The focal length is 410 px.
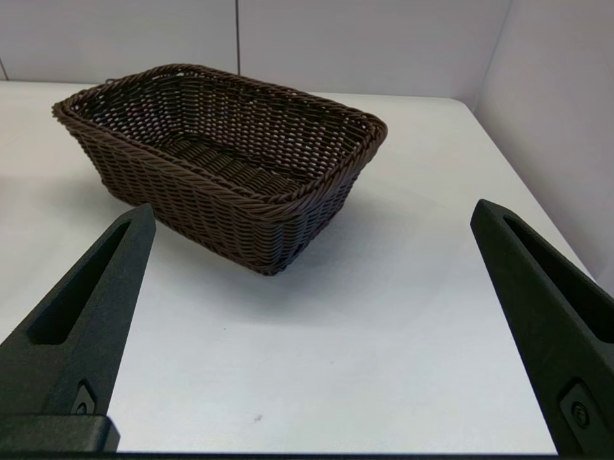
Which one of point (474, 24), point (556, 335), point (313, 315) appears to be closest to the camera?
point (556, 335)

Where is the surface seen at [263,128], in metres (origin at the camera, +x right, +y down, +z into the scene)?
(-0.052, -0.119, 0.482)

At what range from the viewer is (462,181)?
535mm

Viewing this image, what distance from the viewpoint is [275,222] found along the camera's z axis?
0.311 meters

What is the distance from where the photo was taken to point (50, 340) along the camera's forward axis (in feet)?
0.258

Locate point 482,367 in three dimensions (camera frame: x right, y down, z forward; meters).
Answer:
(0.132, 0.104, 0.321)

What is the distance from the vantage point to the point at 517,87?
61.6 centimetres

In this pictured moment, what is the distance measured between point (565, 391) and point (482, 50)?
714 millimetres

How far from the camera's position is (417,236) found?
442 mm

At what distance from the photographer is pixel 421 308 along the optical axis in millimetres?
362

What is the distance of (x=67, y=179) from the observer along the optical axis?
490 mm

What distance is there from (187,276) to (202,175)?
0.102 meters

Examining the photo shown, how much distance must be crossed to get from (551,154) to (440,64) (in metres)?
0.251

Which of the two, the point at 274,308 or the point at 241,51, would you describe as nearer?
the point at 274,308

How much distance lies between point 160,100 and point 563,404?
51.2cm

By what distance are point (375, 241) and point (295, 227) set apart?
12.1cm

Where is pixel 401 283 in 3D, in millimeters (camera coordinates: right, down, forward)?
(86, 49, 385)

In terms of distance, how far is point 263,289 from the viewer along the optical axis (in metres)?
0.368

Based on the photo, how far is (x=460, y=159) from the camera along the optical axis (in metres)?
0.584

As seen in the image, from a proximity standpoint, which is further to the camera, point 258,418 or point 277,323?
point 277,323

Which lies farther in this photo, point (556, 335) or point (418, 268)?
point (418, 268)

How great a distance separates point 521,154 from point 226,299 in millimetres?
473

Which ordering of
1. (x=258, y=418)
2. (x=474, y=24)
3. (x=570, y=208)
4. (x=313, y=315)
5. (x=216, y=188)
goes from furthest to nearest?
(x=474, y=24) > (x=570, y=208) > (x=313, y=315) > (x=216, y=188) > (x=258, y=418)
